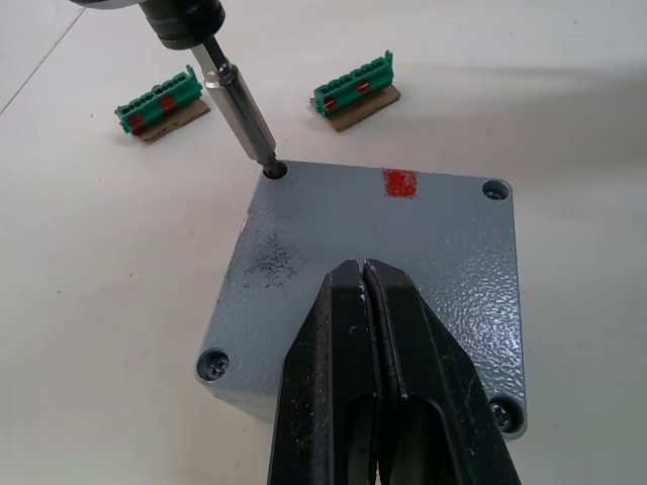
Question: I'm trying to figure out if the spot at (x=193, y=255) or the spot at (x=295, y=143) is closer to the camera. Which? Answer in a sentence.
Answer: Weighing the spot at (x=193, y=255) against the spot at (x=295, y=143) for camera distance, the nearer is the spot at (x=193, y=255).

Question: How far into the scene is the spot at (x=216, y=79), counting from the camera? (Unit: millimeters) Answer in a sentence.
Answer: The spot at (x=216, y=79) has a depth from the camera of 92 mm.

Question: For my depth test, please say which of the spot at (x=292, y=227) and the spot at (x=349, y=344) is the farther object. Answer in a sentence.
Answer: Looking at the spot at (x=292, y=227) and the spot at (x=349, y=344), the one further back is the spot at (x=292, y=227).

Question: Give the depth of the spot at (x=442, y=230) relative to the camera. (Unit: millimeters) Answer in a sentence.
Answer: The z-distance from the camera to the spot at (x=442, y=230) is 109 mm.

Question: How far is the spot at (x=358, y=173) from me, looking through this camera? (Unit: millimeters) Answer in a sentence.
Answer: The spot at (x=358, y=173) lies at roughly 120 mm from the camera.

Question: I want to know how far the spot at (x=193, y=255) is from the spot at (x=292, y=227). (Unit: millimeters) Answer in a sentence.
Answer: A straight line from the spot at (x=193, y=255) to the spot at (x=292, y=227) would be 78 mm long.

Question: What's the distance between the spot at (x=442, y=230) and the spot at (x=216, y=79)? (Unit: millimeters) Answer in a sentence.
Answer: The spot at (x=442, y=230) and the spot at (x=216, y=79) sit about 69 mm from each other.

